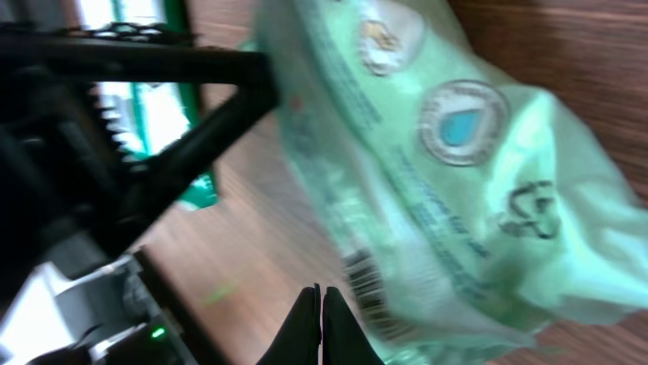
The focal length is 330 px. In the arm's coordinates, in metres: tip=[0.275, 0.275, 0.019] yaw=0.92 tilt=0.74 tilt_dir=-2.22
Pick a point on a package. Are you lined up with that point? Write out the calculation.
Package: at (478, 206)
Going straight down, the gripper lands at: (344, 282)
Gap right in the image ≈ 0.030 m
Gap up in the image ≈ 0.034 m
Image right, in the arm's axes = (cos(yaw), sin(yaw)) = (cos(0.92), sin(0.92)) = (0.606, 0.796)
Image up, in the arm's axes = (-sin(yaw), cos(yaw)) = (-0.796, 0.606)
Move = gap right · image right + gap up · image up = 0.030 · (0.606, 0.796) + 0.034 · (-0.796, 0.606) = (-0.009, 0.044) m
Goal = tip + move = (0.275, 0.275) + (-0.009, 0.044) = (0.266, 0.319) m
Length of the move = √((-0.009)² + 0.044²) = 0.045 m
Lined up (within 0.02 m)? 0.045 ≥ 0.02, so no
